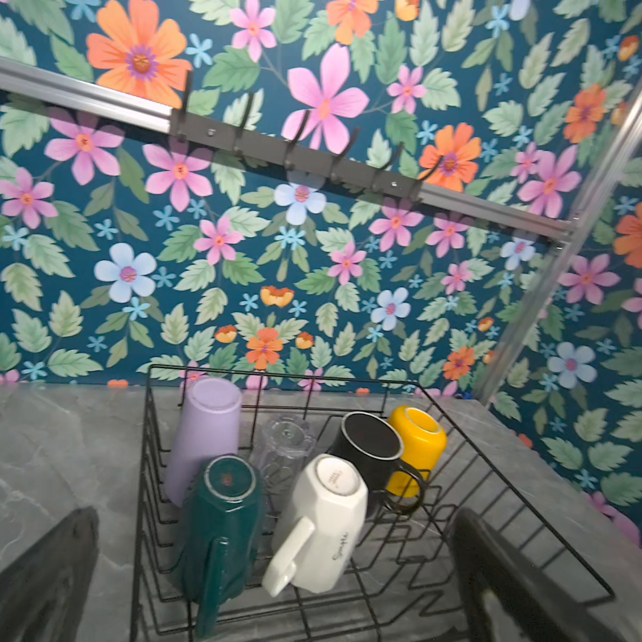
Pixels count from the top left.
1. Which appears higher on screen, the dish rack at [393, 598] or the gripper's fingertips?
the gripper's fingertips
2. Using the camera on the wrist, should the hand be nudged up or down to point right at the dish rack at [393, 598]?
down
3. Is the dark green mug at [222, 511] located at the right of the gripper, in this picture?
no
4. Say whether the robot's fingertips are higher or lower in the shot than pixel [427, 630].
higher
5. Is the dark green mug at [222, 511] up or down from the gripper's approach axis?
down
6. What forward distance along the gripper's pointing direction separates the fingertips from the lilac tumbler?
23.6 centimeters
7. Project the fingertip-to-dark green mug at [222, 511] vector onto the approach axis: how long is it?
14.3 centimeters
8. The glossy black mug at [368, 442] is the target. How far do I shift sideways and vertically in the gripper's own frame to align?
right by 11.7 centimeters; down by 22.6 centimeters
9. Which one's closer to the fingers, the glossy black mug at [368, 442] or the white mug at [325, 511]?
the white mug
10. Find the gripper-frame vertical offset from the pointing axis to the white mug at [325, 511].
down by 20.9 centimeters
